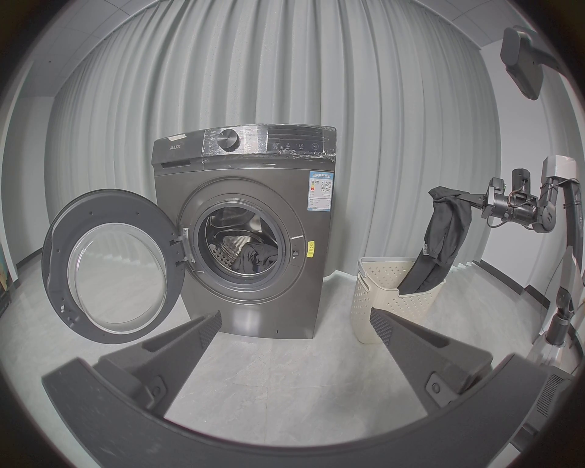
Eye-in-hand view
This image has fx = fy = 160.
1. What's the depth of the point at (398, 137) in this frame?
approximately 81.2 cm
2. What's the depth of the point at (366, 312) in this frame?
approximately 59.0 cm
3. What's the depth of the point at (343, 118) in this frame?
approximately 78.5 cm
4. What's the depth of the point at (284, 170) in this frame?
approximately 41.1 cm
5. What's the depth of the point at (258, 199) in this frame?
approximately 45.0 cm
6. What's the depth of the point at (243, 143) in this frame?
approximately 38.2 cm
